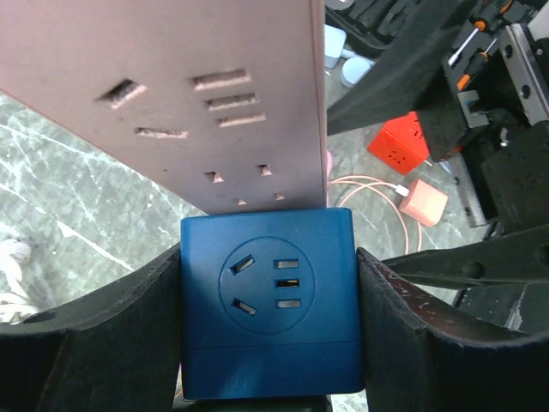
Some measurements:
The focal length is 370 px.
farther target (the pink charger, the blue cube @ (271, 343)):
the pink charger
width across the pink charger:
1.8 in
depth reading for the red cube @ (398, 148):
16.7 in
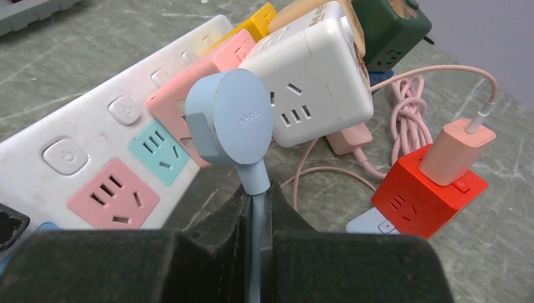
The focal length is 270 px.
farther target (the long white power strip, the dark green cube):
the dark green cube
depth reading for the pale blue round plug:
3.9 in
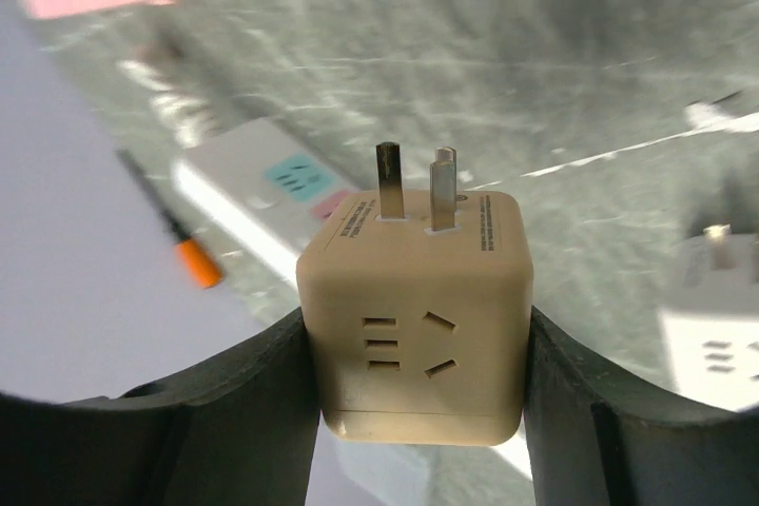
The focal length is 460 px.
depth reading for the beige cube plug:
4.1 in
